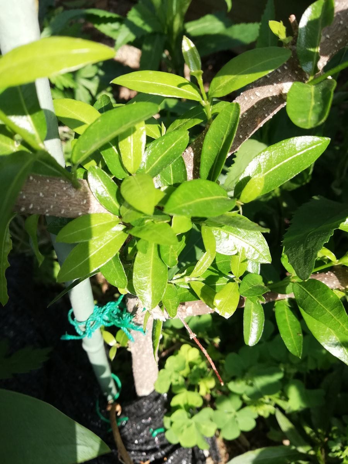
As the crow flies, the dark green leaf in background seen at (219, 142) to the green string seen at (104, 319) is 12.4 inches.
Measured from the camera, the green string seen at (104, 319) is 25.2 inches away.
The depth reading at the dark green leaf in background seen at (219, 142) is 16.0 inches.
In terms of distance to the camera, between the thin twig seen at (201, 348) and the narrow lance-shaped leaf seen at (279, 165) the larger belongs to the thin twig.
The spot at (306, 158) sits 16.2 inches from the camera.
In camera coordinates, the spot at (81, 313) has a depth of 24.2 inches.
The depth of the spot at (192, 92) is 16.5 inches.
